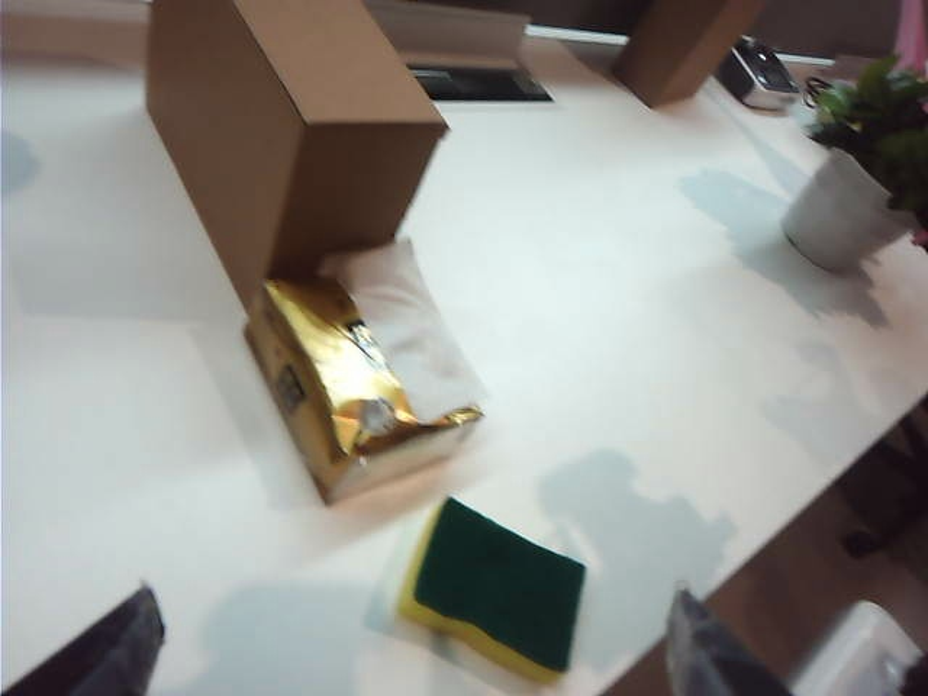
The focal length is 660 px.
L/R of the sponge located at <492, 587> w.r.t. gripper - right
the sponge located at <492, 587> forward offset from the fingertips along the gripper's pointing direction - 20.3 centimeters
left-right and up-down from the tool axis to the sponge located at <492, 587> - 1.6 centimeters to the right, then 22.7 centimeters down
